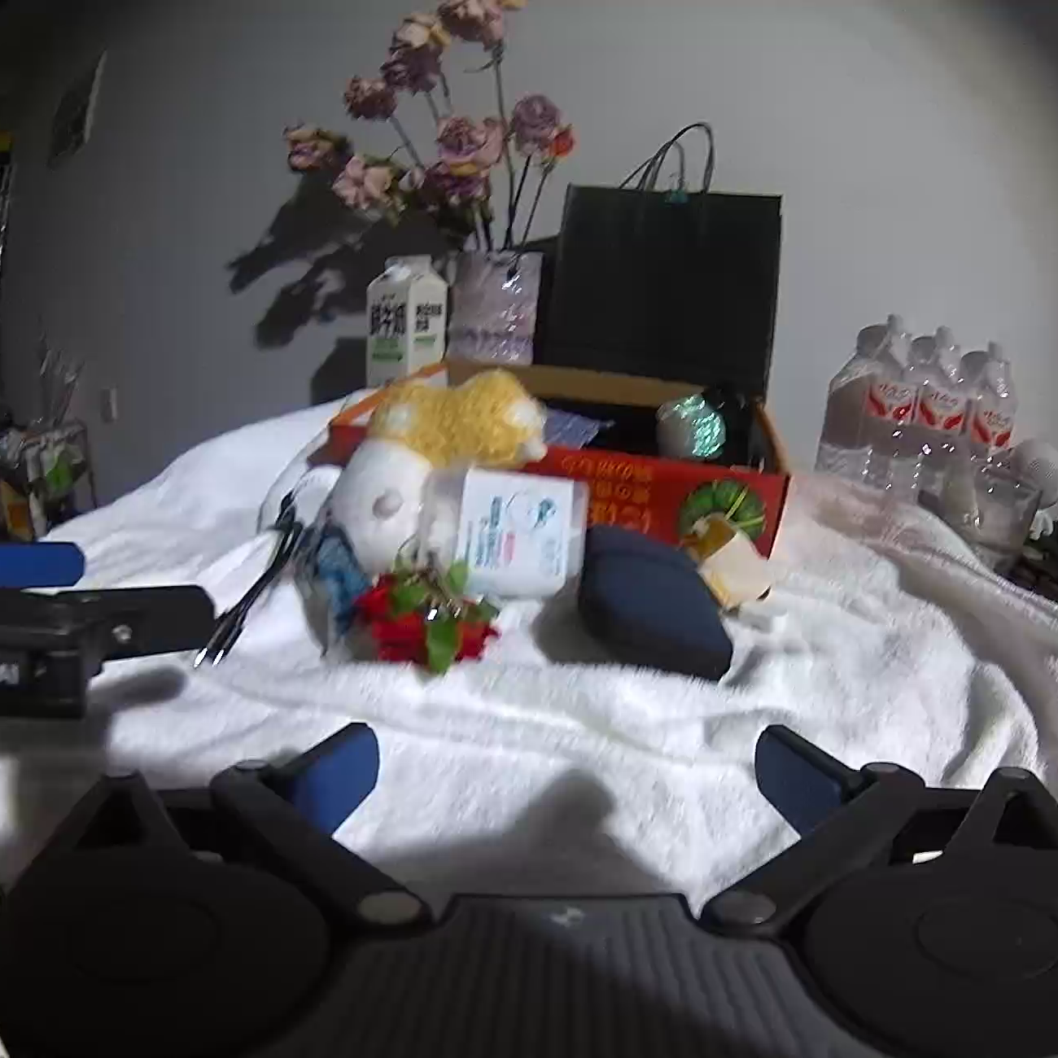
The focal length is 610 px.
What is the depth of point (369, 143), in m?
0.746
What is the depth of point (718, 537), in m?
0.337
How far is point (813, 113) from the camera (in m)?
0.520
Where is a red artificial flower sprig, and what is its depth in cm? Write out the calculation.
Pixel: (420, 618)
Endpoints: (373, 640), (470, 599)
Size in pixels = √((470 − 373)² + (640 − 599)²) = 105 px
True size ≈ 4.5 cm
Distance from the camera = focal length × true size / size in pixels = 610 × 4.5 / 105 = 26.1 cm
